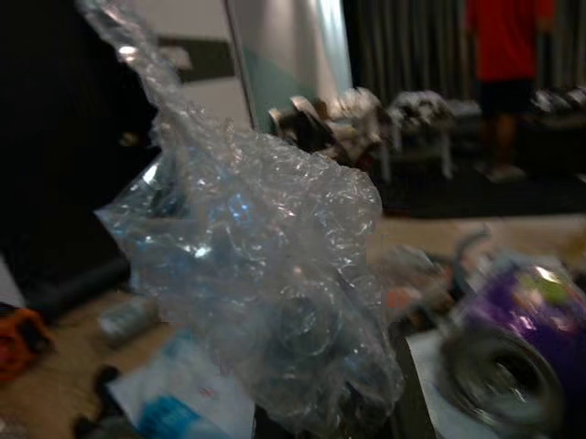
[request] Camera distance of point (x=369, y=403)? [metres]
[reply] 0.066 m
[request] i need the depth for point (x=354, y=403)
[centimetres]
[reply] 6.6 cm
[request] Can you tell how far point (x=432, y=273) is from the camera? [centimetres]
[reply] 38.9 cm
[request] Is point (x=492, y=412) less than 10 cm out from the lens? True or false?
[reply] false
